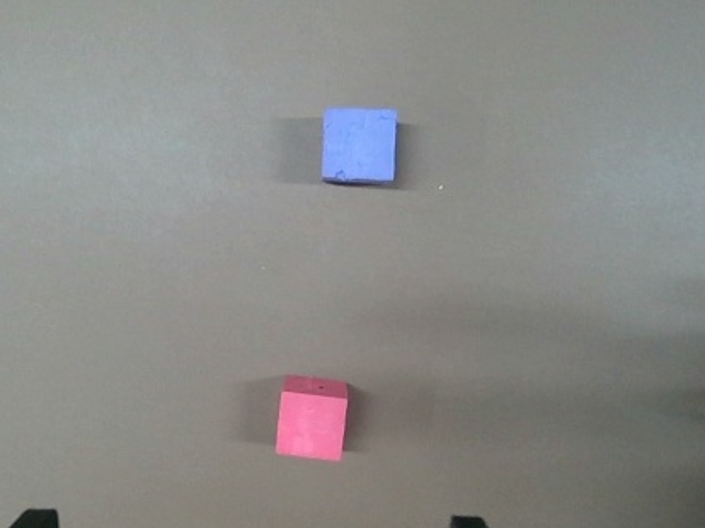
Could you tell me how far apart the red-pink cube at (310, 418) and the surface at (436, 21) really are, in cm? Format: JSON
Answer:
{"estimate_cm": 37.7}
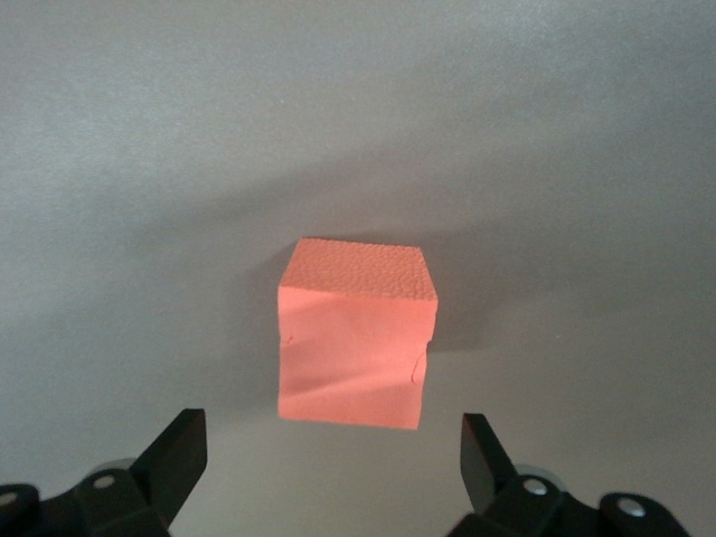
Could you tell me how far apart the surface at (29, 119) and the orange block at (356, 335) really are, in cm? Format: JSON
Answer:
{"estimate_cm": 17.4}
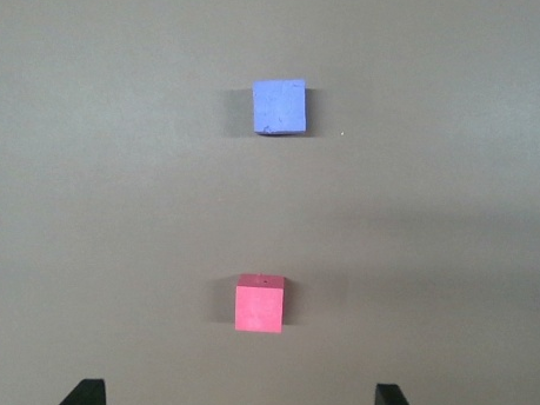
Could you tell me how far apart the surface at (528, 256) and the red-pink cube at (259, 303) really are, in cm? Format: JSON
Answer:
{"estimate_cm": 37.0}
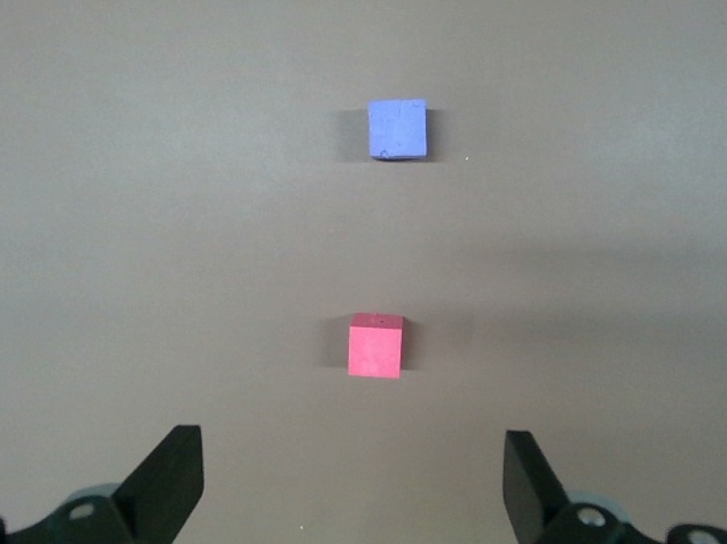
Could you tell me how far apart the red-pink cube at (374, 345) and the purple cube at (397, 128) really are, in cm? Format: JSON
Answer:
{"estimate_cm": 24.2}
